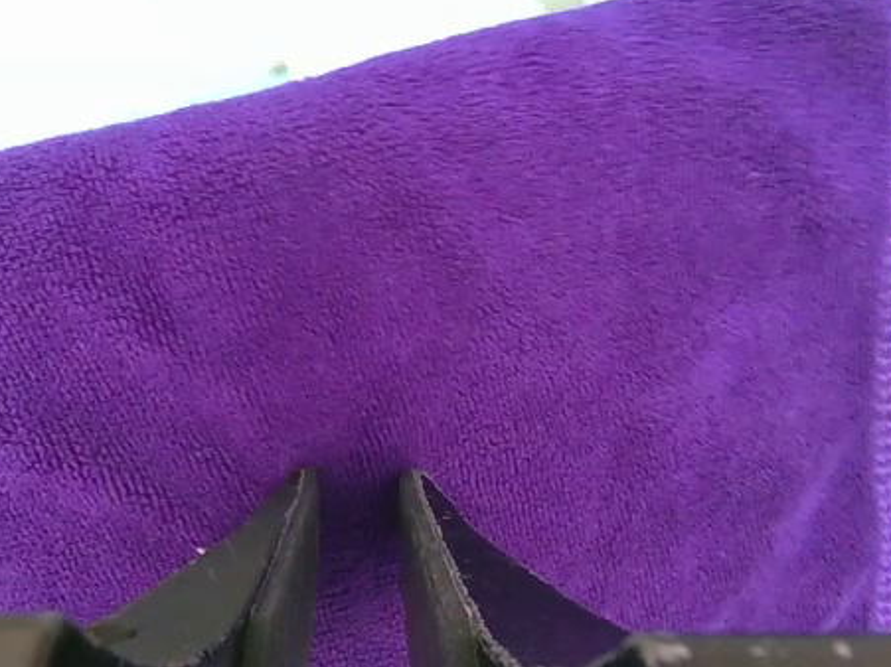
Prompt: how far ahead of the gripper tips is the purple towel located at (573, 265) along its axis
[cm] Just the number.
Response: 2.4

Prompt: Lateral offset, tool tip to the purple towel? [cm] Just the number. Use signs: + is right.
Response: 3.9

